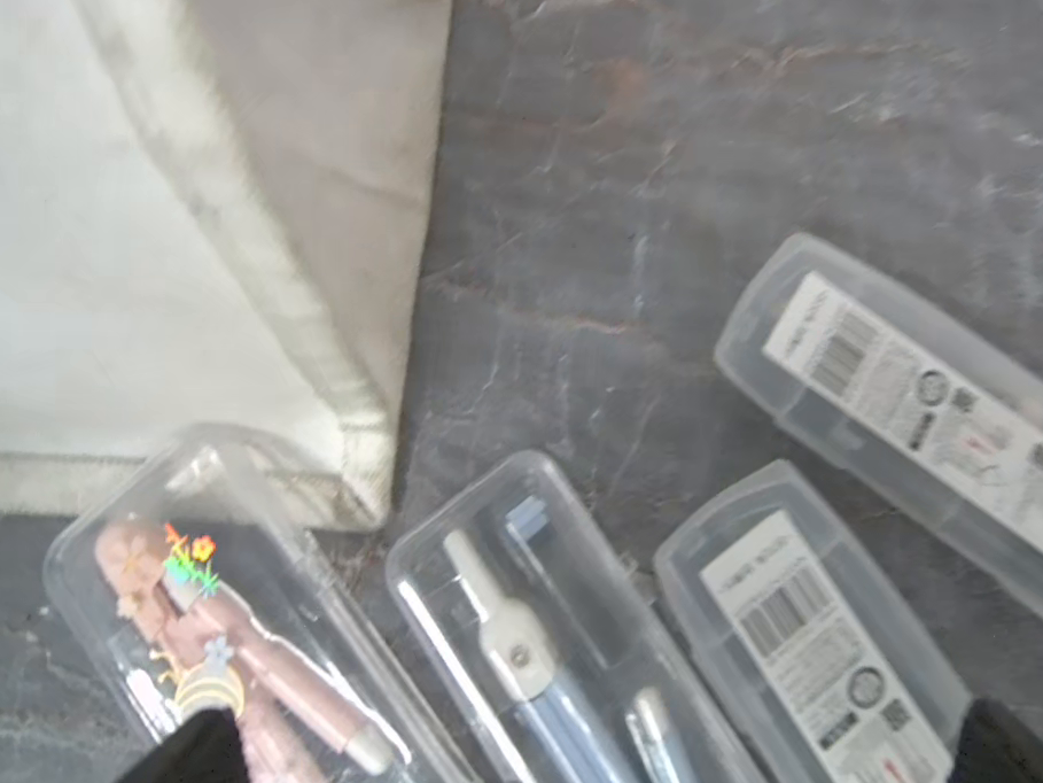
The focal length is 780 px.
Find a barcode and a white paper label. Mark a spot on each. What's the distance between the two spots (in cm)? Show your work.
Barcode: at (794, 601), depth ≈ 17.9 cm
White paper label: at (879, 749), depth ≈ 17.2 cm
Offset across the image ≈ 3.3 cm
Depth offset = 17.9 - 17.2 = 0.7 cm
Distance = √(offset across the image² + depth offset²) = √(3.3² + 0.7²) = 3.4 cm
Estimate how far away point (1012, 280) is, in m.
0.226
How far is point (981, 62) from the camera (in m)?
0.247
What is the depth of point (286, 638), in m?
0.173
